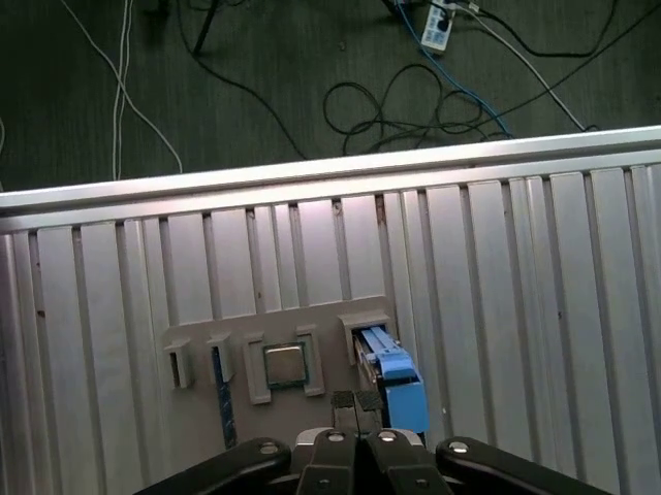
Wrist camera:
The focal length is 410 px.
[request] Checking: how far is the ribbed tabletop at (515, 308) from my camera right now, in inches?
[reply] 15.1 in
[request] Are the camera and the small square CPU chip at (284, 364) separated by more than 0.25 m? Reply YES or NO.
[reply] YES
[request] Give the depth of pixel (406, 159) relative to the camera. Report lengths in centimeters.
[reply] 38.1 cm
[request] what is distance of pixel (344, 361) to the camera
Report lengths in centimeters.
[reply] 36.7 cm
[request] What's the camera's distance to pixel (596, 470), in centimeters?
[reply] 38.0 cm
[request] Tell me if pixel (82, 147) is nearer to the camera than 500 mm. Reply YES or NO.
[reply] NO
